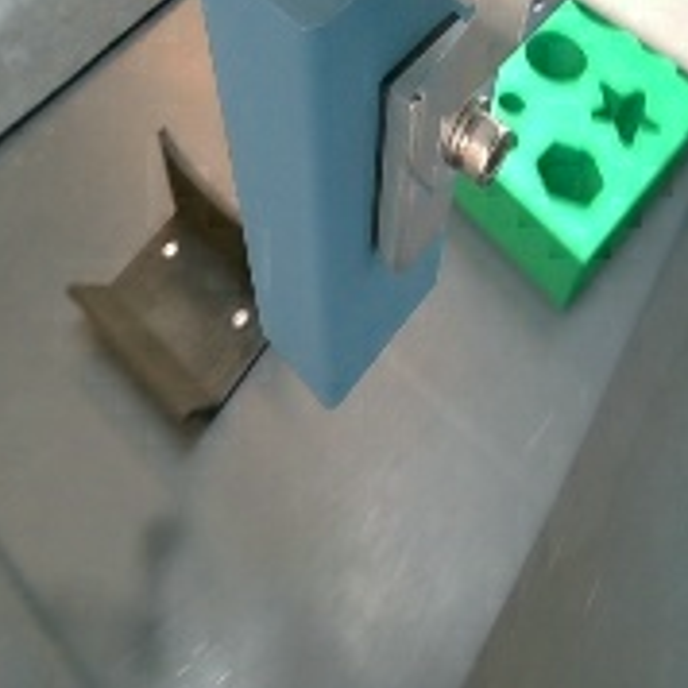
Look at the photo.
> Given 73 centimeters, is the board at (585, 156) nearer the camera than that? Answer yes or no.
yes
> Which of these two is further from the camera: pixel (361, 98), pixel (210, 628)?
pixel (210, 628)
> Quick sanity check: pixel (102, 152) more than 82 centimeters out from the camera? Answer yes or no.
no
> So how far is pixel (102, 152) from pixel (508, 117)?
34.6 centimeters
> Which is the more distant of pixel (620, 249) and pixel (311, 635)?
pixel (620, 249)
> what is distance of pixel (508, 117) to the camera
47.5 centimeters
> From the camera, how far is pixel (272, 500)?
40.4 centimeters
